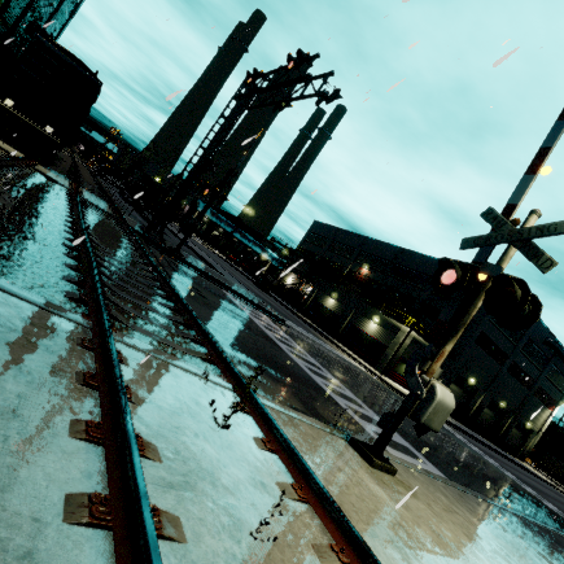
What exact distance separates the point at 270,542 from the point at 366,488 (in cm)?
286

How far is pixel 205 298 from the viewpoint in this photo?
49.1ft

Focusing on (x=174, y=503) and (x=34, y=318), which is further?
(x=34, y=318)

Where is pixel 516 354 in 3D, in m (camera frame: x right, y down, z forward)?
(26.81, 8.33, 44.97)

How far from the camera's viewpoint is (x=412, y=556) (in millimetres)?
4278

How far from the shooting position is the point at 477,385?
144 feet

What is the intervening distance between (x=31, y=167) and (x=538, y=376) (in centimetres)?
5451

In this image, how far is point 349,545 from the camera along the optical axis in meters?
3.48

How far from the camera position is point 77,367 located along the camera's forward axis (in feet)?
12.7

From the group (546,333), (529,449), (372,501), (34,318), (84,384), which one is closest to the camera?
(84,384)

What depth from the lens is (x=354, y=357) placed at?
35.5 metres

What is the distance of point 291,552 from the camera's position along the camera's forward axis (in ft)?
10.1

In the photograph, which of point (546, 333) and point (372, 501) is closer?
point (372, 501)

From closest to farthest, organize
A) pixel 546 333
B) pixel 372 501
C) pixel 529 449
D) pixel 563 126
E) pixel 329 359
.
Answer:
1. pixel 372 501
2. pixel 563 126
3. pixel 329 359
4. pixel 546 333
5. pixel 529 449

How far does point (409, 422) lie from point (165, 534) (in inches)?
697

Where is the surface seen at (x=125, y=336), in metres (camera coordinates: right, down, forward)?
(-1.93, 0.70, 5.32)

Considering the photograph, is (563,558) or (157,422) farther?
(563,558)

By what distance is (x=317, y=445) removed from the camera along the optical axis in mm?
5927

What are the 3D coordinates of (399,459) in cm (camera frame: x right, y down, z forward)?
(247, 370, 827)

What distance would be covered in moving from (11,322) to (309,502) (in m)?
3.25

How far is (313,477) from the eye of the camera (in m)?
4.15

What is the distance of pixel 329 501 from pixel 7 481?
8.89 feet

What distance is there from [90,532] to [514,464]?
4784 cm
